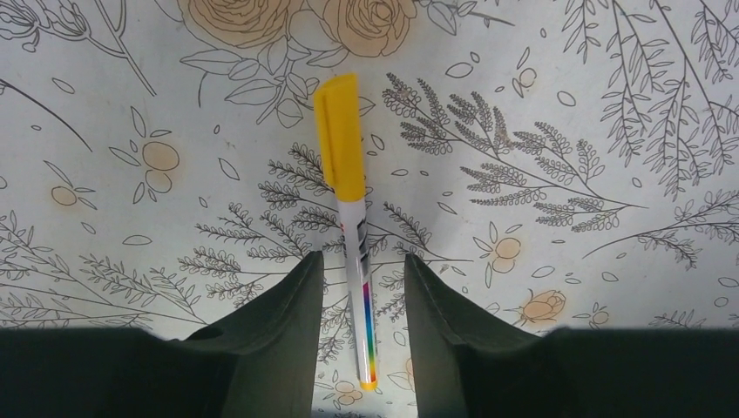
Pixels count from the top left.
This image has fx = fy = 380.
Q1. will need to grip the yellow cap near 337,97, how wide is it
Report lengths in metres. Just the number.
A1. 0.014

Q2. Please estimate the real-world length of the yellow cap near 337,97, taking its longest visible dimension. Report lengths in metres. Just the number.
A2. 0.042

